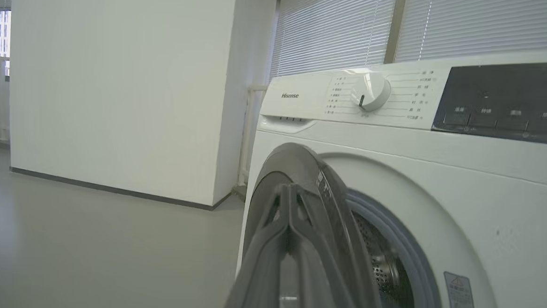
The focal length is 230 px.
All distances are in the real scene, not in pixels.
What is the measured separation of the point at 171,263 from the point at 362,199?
3.337 ft

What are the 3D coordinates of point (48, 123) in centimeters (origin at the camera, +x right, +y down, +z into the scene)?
(-148.0, -20.2, 151.9)

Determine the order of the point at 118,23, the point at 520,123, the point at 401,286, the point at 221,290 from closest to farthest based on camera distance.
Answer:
the point at 520,123 → the point at 401,286 → the point at 221,290 → the point at 118,23

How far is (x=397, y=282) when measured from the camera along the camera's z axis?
0.290m

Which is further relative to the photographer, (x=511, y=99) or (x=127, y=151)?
(x=127, y=151)

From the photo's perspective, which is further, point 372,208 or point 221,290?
point 221,290

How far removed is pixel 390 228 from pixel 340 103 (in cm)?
19.2

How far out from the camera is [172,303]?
0.846 meters

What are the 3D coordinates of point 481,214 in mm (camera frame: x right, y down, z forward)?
(209, 61, 223)

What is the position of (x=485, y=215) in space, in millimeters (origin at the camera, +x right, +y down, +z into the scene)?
(212, 61, 221)

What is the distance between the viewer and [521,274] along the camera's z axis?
0.197 meters

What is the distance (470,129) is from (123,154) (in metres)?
1.774

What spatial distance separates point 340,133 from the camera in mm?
356

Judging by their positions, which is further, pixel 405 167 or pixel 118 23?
pixel 118 23

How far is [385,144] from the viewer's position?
30.5 centimetres

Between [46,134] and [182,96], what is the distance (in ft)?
3.155

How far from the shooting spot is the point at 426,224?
268 mm

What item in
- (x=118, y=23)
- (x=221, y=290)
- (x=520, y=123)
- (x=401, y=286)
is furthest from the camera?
(x=118, y=23)

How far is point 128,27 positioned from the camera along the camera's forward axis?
1426 mm

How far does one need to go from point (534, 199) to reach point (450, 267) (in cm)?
10.8

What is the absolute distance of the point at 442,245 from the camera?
0.255m

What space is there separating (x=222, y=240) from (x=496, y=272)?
1.271 metres

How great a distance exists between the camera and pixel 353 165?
0.339m
